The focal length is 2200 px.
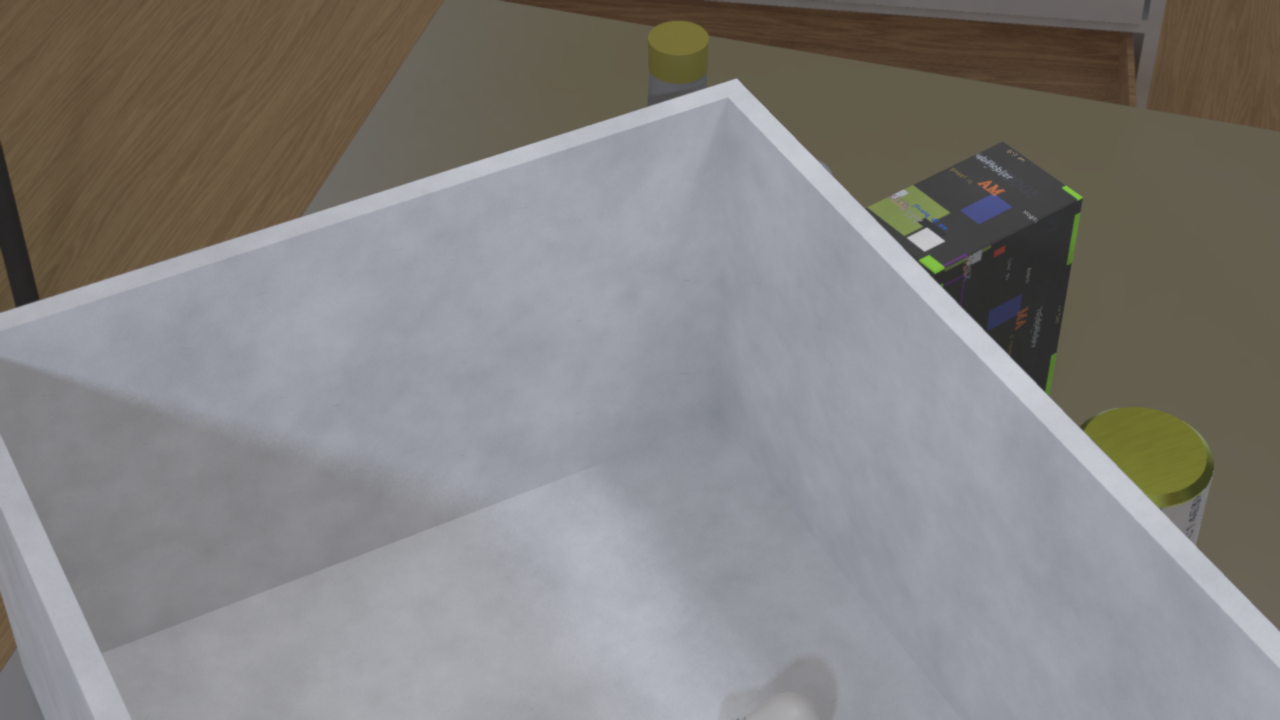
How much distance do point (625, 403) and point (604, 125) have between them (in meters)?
0.179

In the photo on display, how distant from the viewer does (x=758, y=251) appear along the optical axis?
109.1 cm

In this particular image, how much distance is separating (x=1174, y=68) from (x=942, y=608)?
2.044 metres

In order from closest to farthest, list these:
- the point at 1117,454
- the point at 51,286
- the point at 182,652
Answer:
the point at 1117,454, the point at 182,652, the point at 51,286

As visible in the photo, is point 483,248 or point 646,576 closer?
point 483,248

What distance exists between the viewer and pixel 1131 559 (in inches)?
34.24

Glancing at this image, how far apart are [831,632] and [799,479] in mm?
85

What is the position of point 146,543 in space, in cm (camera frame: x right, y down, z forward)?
(-23.8, 8.8, 105.8)

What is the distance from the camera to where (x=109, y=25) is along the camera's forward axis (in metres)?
3.012

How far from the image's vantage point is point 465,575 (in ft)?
3.695

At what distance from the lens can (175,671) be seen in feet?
3.544

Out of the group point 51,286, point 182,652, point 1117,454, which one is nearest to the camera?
point 1117,454

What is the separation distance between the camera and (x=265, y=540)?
3.597 feet

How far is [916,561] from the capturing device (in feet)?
3.428

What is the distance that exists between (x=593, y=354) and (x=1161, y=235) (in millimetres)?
403

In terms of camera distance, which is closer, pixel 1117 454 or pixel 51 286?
pixel 1117 454

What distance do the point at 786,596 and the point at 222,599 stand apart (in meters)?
0.285

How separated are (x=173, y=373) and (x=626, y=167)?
236mm

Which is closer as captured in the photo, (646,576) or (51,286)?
(646,576)

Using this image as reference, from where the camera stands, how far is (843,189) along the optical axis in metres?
1.011

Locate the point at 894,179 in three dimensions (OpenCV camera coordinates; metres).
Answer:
(0.159, -0.113, 1.374)

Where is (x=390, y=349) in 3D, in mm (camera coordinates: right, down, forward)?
(-120, -5, 1058)

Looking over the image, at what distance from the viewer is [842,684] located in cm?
107.3
